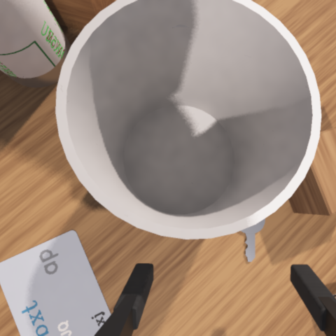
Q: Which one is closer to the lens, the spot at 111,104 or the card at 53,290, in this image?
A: Of the card at 53,290 and the spot at 111,104, the one nearer the lens is the spot at 111,104.
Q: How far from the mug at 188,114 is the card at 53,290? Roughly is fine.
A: The card at 53,290 and the mug at 188,114 sit about 149 millimetres from each other.
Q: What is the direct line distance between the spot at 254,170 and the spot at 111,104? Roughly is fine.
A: The real-world distance between the spot at 254,170 and the spot at 111,104 is approximately 79 millimetres.
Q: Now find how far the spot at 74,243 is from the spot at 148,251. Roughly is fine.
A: The real-world distance between the spot at 148,251 and the spot at 74,243 is approximately 49 millimetres.
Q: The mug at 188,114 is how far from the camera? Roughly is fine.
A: The distance from the camera to the mug at 188,114 is 198 millimetres.
